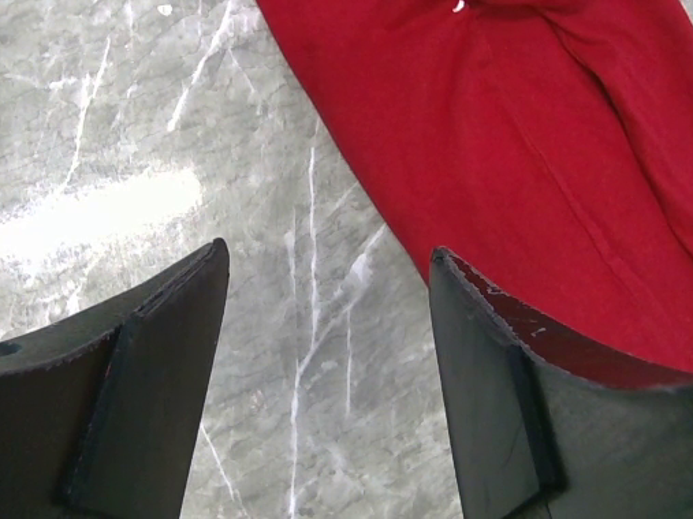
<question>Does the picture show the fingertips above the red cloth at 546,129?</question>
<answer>no</answer>
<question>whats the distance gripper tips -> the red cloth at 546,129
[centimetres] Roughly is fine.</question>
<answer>24</answer>
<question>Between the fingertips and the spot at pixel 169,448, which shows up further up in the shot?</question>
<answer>the fingertips</answer>
